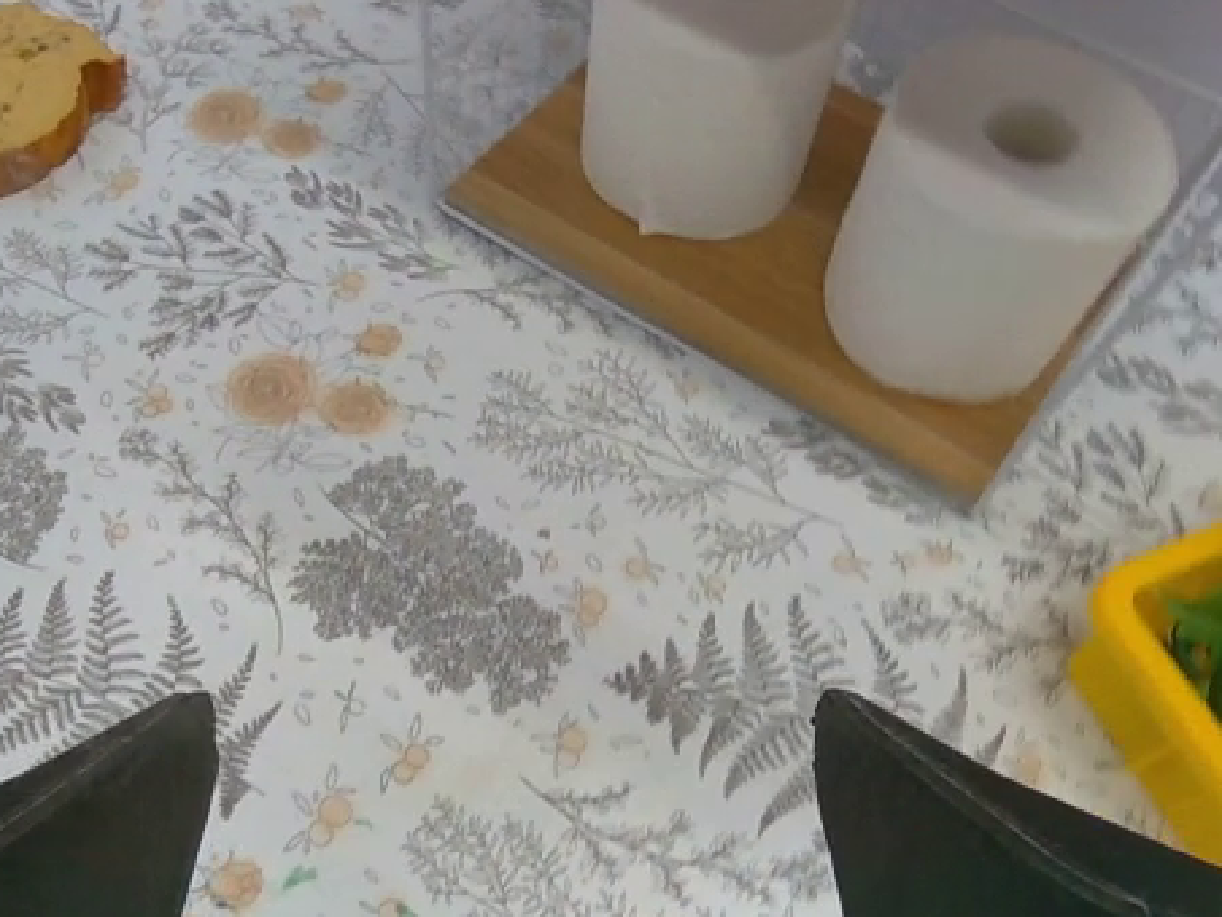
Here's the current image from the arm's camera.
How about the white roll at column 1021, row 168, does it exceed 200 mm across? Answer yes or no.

No.

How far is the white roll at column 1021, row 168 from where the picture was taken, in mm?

392

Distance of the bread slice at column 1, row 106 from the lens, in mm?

526

